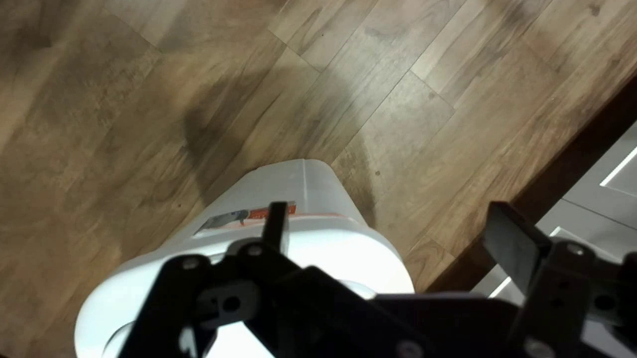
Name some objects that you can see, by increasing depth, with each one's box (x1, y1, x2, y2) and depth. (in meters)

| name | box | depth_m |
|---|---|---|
| white plastic trash can | [75, 159, 414, 358] | 0.311 |
| white cabinet | [536, 200, 637, 263] | 0.630 |
| white cabinet | [564, 123, 637, 229] | 0.697 |

